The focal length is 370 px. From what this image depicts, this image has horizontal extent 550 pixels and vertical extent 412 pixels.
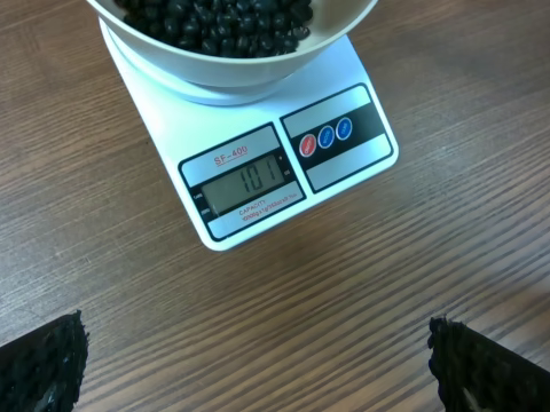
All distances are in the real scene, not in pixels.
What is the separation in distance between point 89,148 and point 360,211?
0.191m

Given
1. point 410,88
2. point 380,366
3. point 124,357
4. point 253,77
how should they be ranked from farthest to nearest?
point 410,88
point 380,366
point 124,357
point 253,77

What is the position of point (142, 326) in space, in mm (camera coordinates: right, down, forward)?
(-85, 77, 235)

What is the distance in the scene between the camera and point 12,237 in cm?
22.6

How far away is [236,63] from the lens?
15.8cm

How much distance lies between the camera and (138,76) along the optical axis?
230 millimetres

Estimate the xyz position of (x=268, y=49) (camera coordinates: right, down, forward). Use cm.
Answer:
(-0.4, -9.2, 21.8)

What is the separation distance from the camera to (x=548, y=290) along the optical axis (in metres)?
0.296

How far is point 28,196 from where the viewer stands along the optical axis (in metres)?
0.231

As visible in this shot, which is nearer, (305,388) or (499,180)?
(305,388)

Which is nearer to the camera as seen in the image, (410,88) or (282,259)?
(282,259)

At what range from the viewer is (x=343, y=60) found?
258 mm

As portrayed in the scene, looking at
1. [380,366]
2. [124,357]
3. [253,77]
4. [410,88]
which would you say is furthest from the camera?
[410,88]

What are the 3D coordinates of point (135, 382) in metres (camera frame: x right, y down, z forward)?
(-0.088, 0.112, 0.231)

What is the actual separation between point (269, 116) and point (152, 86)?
0.076 m

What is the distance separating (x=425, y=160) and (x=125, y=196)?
0.221 metres

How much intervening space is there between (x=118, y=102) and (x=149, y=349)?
6.47 inches

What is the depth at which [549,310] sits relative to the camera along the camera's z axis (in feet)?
0.965

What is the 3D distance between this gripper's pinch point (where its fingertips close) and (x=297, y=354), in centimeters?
17.2

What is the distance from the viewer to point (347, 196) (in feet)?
0.893

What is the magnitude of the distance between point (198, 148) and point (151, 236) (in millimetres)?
66

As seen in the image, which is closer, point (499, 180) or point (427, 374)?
point (427, 374)

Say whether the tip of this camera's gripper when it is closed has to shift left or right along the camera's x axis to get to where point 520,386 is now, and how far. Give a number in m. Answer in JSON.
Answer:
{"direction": "right", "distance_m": 0.047}

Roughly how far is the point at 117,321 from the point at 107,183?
89 millimetres

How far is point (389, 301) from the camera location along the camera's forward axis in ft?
0.884

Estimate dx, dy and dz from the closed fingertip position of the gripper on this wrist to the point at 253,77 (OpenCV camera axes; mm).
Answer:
(-8, -97, 88)

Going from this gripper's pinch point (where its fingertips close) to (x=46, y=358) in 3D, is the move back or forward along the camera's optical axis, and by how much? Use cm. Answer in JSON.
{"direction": "back", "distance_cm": 1.7}
